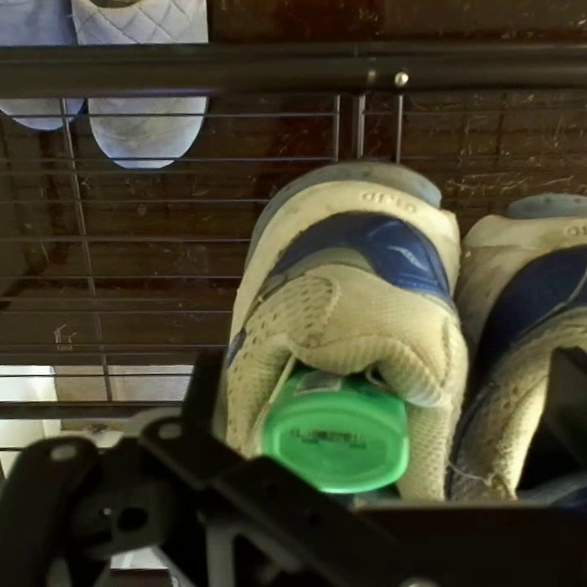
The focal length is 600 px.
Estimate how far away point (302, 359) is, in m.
0.173
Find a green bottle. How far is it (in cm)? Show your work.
Location: (333, 434)
Endpoints: (272, 397), (405, 465)
Apparent size = sqrt((405 - 272)**2 + (465 - 397)**2) = 149 px
True size ~ 4.0 cm
Depth = focal length * true size / apparent size = 600 * 4.0 / 149 = 16.1 cm
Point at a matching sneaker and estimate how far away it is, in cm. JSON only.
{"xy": [355, 282], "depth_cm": 17.6}
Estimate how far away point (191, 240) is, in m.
0.596
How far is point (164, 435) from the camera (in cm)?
11.3
